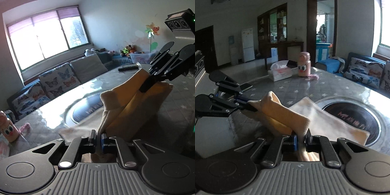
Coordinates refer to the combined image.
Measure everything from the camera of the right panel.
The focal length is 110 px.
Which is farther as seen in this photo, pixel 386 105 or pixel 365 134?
pixel 386 105

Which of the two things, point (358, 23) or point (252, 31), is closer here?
point (358, 23)

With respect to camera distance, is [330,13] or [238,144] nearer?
[238,144]

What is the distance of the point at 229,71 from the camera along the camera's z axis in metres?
3.46

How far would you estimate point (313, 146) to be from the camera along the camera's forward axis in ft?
0.29

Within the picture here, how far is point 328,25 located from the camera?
3500 millimetres

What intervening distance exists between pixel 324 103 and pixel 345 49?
1.95m

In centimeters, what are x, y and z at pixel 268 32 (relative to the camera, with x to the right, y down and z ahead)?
(-101.3, -271.2, 399.9)

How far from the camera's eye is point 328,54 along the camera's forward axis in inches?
140.69

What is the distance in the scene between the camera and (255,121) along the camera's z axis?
14.25 inches

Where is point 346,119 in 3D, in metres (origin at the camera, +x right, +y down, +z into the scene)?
(0.188, 0.075, 0.351)

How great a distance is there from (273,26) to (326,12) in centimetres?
219.0

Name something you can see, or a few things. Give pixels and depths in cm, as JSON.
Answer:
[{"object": "round inset plate", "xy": [357, 118], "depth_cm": 34.8}, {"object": "cream garment", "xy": [285, 115], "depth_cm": 15.0}, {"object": "grey quilted table", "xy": [338, 88], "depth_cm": 55.0}]

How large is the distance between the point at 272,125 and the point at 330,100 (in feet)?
1.15

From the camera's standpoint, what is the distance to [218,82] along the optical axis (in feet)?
0.72

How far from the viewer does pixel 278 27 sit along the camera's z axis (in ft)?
10.84

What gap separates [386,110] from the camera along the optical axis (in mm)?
370

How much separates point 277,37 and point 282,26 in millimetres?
435
